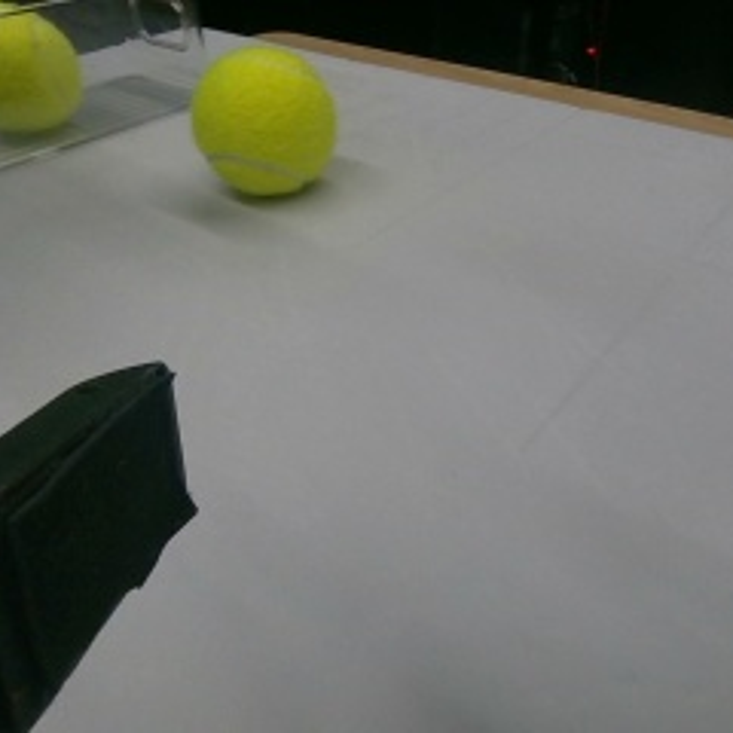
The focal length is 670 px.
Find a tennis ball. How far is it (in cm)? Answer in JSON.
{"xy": [261, 99], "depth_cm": 28.2}
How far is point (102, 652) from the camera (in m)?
0.146
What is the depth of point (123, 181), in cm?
33.6
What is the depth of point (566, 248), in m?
0.285
